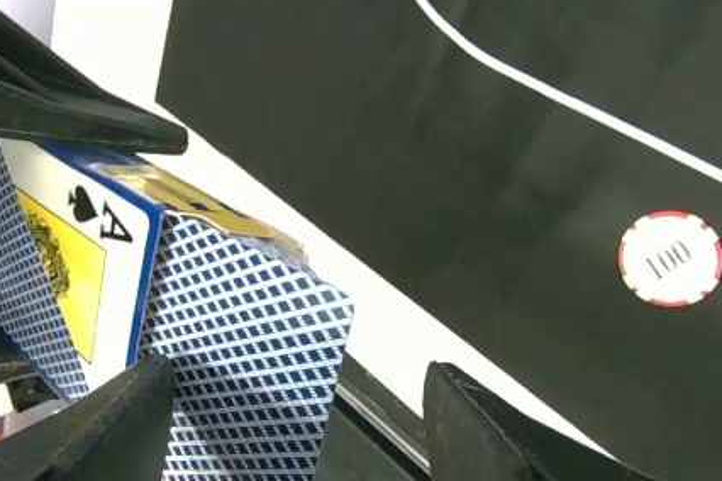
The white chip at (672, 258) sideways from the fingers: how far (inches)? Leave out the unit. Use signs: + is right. 5.9
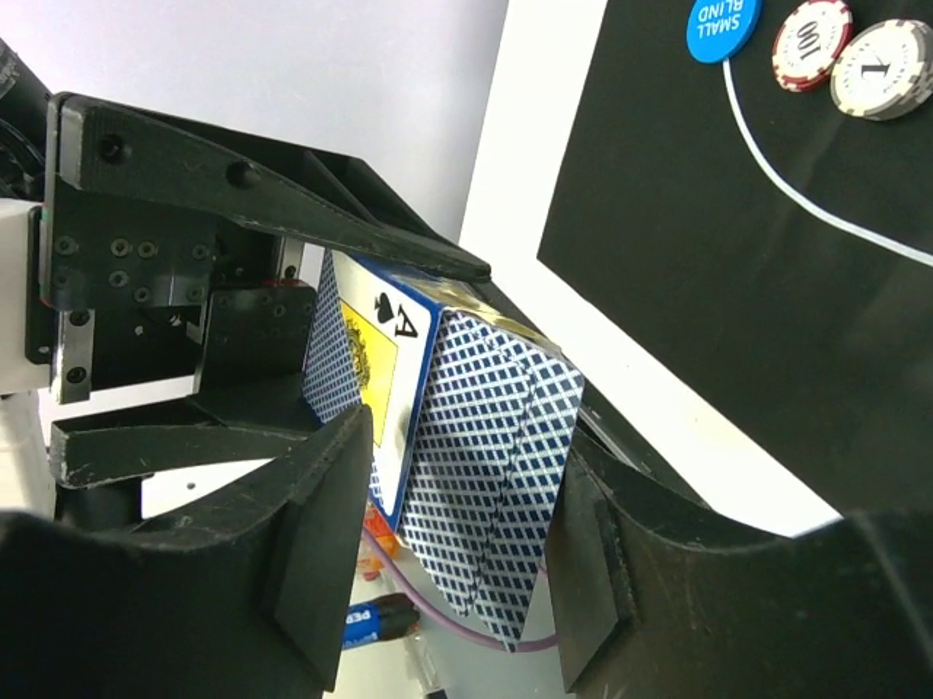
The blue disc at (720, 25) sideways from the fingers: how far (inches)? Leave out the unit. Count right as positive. 6.3
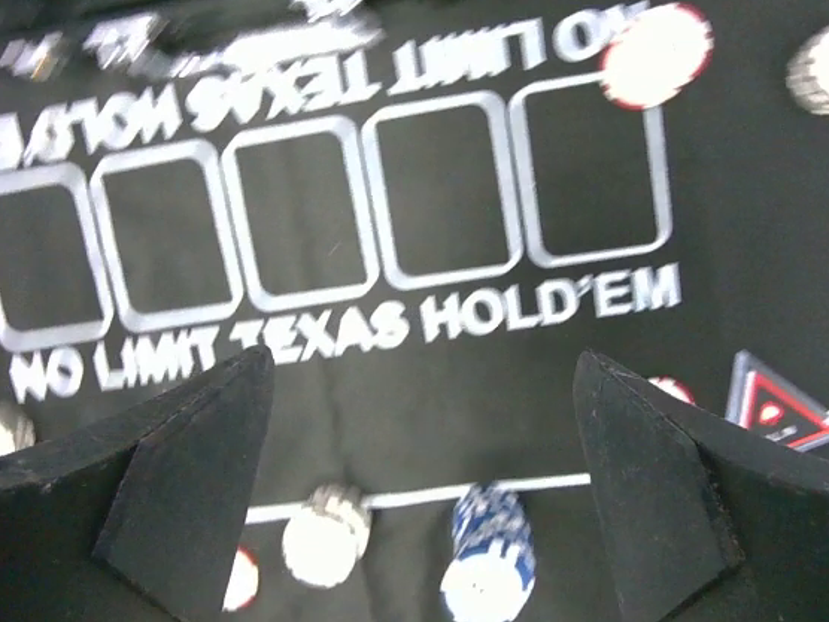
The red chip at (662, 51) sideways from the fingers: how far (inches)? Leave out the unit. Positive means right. 4.5
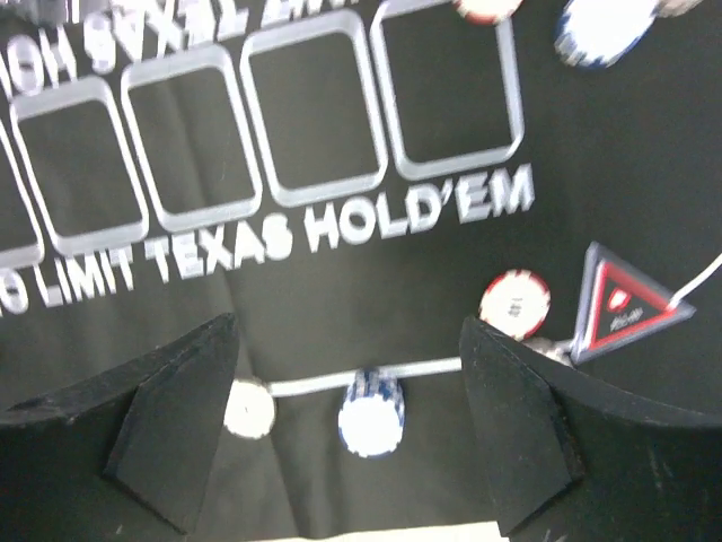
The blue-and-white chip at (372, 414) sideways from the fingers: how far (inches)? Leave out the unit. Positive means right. 0.5
